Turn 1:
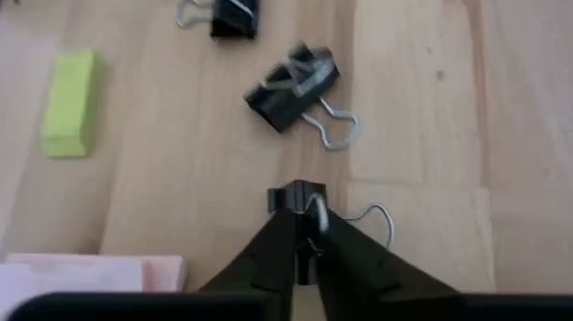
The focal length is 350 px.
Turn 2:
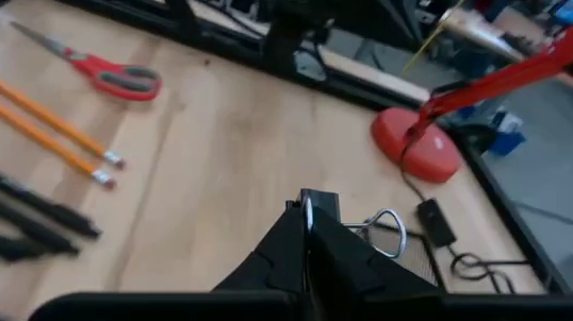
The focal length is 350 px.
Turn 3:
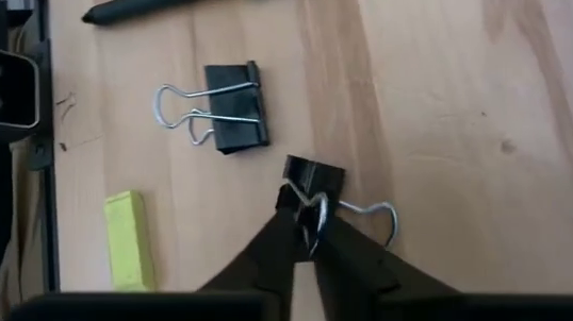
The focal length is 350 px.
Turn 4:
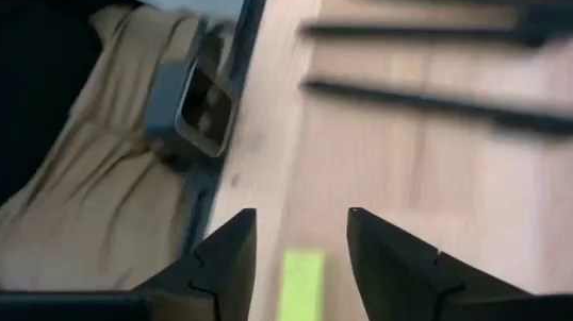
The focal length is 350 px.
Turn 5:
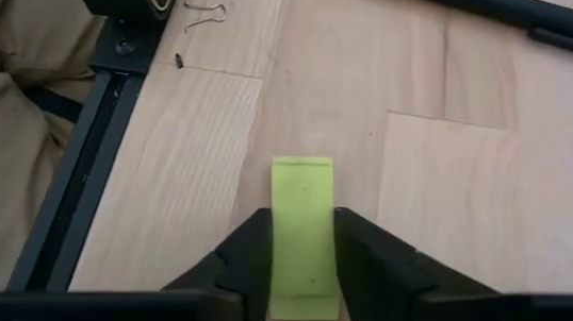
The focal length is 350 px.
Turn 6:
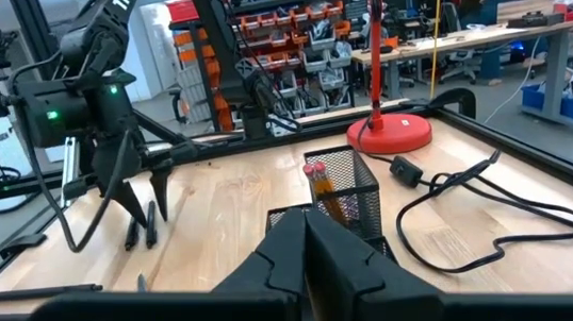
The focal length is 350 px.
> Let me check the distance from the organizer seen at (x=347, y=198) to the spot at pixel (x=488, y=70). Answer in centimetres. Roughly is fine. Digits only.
380
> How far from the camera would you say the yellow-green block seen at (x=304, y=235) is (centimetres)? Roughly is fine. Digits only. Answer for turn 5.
10
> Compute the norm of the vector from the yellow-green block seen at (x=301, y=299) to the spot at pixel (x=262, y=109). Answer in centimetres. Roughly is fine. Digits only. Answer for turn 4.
11
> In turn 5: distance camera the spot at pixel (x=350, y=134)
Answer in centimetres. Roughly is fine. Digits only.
12
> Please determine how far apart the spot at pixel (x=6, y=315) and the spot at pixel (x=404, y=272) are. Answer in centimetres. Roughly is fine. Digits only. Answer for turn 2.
25
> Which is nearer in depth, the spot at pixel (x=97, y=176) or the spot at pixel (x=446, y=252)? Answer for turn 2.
spot at pixel (x=97, y=176)
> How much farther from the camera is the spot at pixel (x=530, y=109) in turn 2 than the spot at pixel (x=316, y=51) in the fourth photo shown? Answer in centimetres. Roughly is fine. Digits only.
382
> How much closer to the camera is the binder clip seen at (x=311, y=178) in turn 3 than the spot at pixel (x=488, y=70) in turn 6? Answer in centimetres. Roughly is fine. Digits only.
333
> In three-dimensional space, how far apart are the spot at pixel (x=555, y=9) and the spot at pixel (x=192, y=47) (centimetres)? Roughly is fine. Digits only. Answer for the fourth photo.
19
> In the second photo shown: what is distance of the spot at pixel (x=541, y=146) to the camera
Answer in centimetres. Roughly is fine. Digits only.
331
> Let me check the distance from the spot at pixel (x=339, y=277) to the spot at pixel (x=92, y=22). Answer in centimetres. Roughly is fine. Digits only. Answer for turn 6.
46
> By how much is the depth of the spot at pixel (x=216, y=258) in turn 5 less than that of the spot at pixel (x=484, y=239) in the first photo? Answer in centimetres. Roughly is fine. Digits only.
5
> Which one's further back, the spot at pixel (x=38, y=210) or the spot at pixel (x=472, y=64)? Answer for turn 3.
spot at pixel (x=38, y=210)
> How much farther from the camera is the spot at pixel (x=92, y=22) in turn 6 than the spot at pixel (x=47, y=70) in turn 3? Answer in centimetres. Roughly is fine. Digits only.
21
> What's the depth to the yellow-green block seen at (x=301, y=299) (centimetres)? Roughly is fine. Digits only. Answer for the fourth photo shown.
17
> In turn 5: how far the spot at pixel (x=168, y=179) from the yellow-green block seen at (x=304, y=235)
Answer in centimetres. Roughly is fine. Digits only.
5
